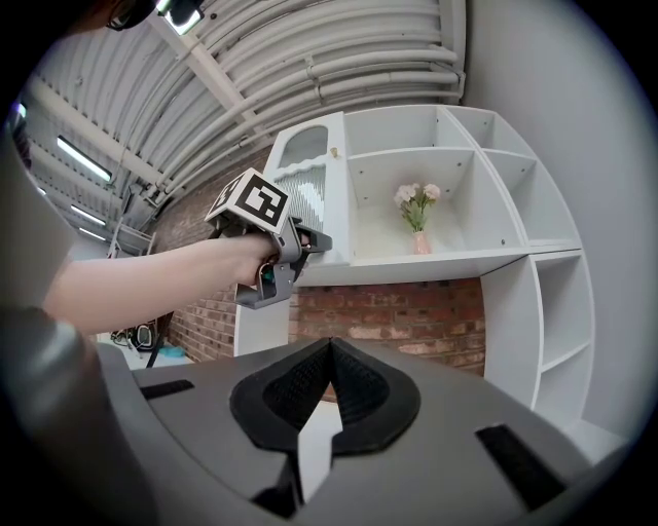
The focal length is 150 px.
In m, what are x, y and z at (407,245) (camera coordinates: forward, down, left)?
(0.520, -0.057, -0.273)

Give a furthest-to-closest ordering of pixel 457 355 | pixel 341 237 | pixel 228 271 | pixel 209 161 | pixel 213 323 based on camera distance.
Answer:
pixel 209 161
pixel 213 323
pixel 457 355
pixel 341 237
pixel 228 271

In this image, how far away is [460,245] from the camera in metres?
0.47

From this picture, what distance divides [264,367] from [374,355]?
0.193ft

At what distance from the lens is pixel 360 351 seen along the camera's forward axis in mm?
84

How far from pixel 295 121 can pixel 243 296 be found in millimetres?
1424

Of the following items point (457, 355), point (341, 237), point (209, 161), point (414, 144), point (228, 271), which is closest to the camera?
point (228, 271)

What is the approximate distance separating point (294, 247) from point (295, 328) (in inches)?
21.36

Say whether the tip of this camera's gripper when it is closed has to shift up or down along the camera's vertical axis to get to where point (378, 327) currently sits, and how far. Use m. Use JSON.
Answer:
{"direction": "down", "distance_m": 0.190}

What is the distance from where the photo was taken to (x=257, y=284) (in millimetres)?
183

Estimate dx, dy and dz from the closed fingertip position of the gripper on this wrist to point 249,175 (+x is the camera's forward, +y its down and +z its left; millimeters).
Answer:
(45, -151, 86)

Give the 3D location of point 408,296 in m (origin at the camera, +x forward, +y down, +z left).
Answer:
(0.528, 0.130, -0.285)

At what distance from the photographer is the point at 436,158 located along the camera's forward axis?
1.183ft

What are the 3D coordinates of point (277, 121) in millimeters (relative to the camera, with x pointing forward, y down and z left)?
(1100, -1282, 496)

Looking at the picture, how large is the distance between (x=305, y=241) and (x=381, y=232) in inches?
16.19

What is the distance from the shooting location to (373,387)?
0.06 meters

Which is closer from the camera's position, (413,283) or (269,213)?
(269,213)

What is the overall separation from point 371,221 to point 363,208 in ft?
0.23

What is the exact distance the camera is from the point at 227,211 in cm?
14.2

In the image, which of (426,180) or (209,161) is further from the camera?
(209,161)

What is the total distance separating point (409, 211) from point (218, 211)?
1.563ft

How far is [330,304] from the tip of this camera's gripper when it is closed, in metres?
0.52

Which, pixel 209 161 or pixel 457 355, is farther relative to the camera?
pixel 209 161

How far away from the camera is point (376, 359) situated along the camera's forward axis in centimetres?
7.4

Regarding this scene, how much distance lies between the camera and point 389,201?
55.5cm

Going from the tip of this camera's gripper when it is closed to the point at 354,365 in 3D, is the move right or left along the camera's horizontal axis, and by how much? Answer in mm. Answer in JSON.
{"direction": "right", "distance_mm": 20}

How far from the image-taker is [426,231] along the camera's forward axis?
20.40 inches
